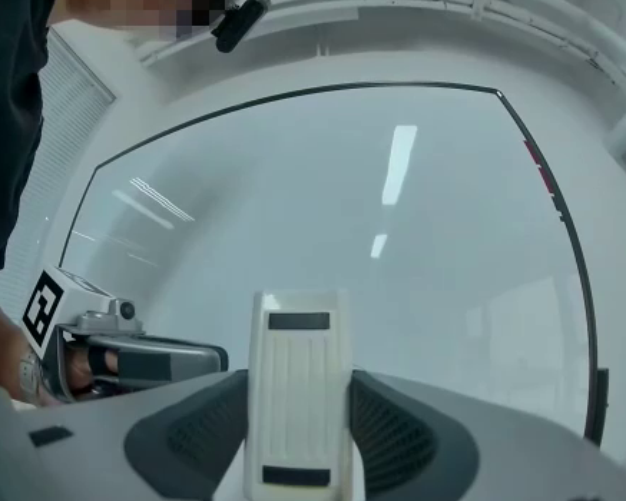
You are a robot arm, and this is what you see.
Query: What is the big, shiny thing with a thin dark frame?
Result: A whiteboard
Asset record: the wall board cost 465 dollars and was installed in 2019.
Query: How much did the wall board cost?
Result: The wall board cost 465 dollars.
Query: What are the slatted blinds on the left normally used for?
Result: They are used to control the light coming through a window.
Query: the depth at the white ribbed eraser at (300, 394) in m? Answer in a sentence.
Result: The white ribbed eraser at (300, 394) is at a depth of 0.102m.
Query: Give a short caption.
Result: Gripper facing a wall-mounted board
